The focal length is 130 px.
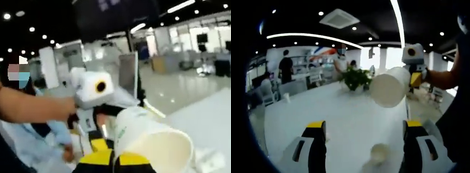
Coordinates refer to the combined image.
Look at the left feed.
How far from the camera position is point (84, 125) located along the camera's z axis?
0.742ft

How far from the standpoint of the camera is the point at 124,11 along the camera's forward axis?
1.809 feet

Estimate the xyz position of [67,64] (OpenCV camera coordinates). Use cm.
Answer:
(-248.0, -113.4, 663.9)

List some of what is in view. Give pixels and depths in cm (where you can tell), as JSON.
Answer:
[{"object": "cup", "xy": [152, 142]}, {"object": "crumpled white paper wad", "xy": [209, 161], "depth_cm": 29.2}]

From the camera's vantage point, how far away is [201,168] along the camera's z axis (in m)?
0.285

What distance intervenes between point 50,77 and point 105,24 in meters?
6.778

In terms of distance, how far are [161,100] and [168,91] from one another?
0.660 m

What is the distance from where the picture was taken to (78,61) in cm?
667.4

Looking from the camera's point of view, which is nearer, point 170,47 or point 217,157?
point 217,157

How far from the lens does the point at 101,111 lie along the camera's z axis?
28.5cm

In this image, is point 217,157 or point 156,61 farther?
point 156,61

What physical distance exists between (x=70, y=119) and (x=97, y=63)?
6592 mm

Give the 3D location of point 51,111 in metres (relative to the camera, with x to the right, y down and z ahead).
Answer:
(-0.156, 0.059, 0.296)

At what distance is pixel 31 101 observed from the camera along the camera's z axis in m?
0.290

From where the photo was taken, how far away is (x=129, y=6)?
1.710ft

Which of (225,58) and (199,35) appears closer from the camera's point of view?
(225,58)

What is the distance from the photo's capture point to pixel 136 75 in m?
0.619

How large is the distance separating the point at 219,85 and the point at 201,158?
3.806 meters
